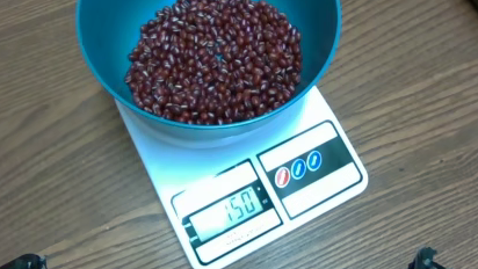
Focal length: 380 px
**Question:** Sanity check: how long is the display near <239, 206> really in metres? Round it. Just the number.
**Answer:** 0.05

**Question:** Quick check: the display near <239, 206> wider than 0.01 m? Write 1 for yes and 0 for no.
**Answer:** 1

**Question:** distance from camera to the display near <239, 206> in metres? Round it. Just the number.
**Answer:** 0.29

